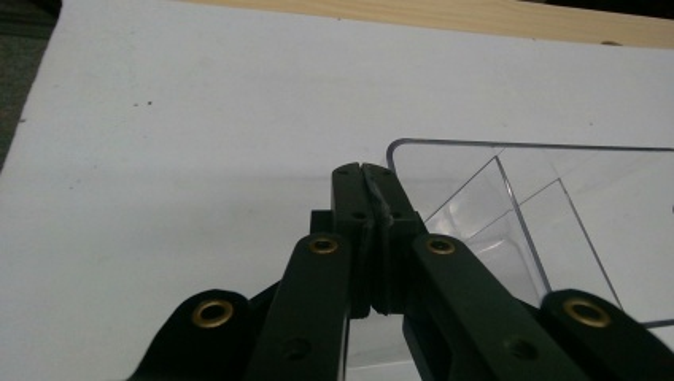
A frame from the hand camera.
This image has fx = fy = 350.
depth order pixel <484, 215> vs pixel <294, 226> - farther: pixel <484, 215>
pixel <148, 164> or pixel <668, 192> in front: pixel <148, 164>
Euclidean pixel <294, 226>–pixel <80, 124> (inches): 5.4
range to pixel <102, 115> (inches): 8.0
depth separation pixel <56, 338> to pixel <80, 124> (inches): 2.0
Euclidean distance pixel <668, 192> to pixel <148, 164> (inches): 14.9
